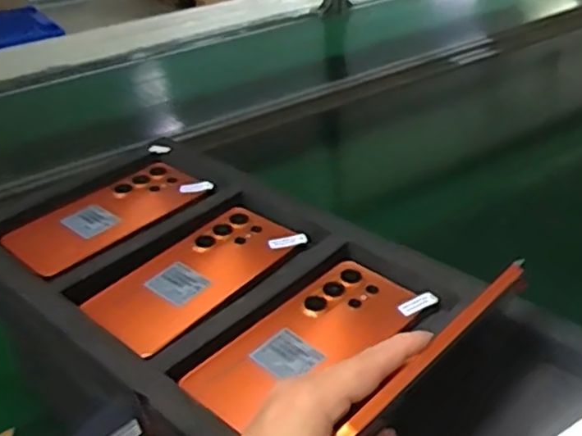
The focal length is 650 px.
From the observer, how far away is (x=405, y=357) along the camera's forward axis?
1.063 ft

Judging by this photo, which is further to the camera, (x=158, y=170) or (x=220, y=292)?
(x=158, y=170)

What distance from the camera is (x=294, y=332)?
1.465ft

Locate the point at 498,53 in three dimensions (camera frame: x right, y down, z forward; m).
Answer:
(0.456, -0.362, 1.431)

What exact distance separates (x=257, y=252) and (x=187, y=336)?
10.9 cm

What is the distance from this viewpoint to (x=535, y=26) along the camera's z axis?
5.228 feet

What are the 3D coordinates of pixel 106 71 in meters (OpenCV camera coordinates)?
(-0.402, -0.319, 1.422)

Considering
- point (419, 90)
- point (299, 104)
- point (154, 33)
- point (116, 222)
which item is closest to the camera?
point (116, 222)

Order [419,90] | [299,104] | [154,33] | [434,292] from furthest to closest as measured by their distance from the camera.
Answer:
[154,33], [419,90], [299,104], [434,292]

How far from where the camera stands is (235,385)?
0.411 metres

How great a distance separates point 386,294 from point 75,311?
216 millimetres

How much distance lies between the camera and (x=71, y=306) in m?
0.448

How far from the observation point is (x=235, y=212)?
54.9cm

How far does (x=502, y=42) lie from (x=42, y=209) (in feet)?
3.976

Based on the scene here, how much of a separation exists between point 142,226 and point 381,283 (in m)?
0.203

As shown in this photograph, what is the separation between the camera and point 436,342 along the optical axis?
1.106 ft

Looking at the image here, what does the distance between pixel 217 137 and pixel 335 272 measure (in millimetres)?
663

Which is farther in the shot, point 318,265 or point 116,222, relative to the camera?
point 116,222

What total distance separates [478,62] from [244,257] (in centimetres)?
106.3

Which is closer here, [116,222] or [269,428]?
[269,428]

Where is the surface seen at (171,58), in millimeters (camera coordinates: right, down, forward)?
(-285, -382, 1564)

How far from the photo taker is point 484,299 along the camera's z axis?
36.6 cm

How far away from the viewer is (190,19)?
1.803 m
